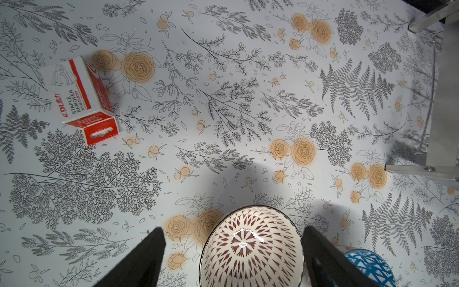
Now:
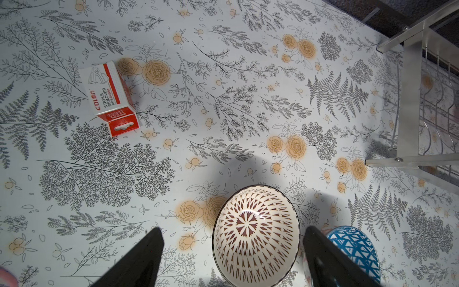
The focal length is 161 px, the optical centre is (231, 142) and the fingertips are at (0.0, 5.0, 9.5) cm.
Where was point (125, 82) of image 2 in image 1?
[100, 81]
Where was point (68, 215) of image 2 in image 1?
[43, 234]
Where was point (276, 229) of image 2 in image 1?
[277, 250]
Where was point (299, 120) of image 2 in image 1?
[308, 120]
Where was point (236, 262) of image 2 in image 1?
out of view
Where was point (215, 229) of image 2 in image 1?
[205, 250]
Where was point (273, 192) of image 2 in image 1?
[273, 212]
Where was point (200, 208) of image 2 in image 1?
[191, 224]
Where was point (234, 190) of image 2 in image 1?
[230, 202]
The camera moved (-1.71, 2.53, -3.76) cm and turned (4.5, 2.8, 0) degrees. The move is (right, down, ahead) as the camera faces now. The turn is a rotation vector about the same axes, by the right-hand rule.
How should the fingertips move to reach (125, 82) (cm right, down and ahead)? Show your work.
Same point in image 1: (100, 81)
Lens distortion: small
With the camera's turn undone = (100, 81) rotated by (-4.5, -2.8, 0) degrees = (90, 93)
Parallax in x = 90 − 125 = -35 px
Pixels from centre = 90 − 231 = -141 px
Depth = (focal length × move right − pixels from centre × move ahead) ÷ parallax = (161 × (-1.71) − (-141) × (-3.76)) ÷ (-35) = (-275.31 − 530.16) ÷ (-35) = -805.47 ÷ (-35) = 23.0 cm
Right of the camera ≈ -15.2 cm
Down from the camera ≈ -8.0 cm
Offset = (right, down, depth) − fingertips = (-15.2, -8.0, 23.0) − (0.0, 5.0, 9.5) = (-15.2, -13.0, 13.5) cm
Is that point where the fingertips would close? no
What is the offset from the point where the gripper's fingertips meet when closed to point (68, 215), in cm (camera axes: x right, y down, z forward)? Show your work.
Same point in image 1: (43, 234)
Lens distortion: small
With the camera's turn undone = (43, 234) rotated by (-4.5, -2.8, 0) degrees = (12, 258)
Parallax in x = 12 − 68 = -56 px
Pixels from centre = 12 − 231 = -219 px
Depth = (focal length × move right − pixels from centre × move ahead) ÷ parallax = (161 × (-1.71) − (-219) × (-3.76)) ÷ (-56) = (-275.31 − 823.44) ÷ (-56) = -1098.75 ÷ (-56) = 19.6 cm
Right of the camera ≈ -19.9 cm
Down from the camera ≈ 8.3 cm
Offset = (right, down, depth) − fingertips = (-19.9, 8.3, 19.6) − (0.0, 5.0, 9.5) = (-19.9, 3.3, 10.1) cm
Is that point where the fingertips would close? no
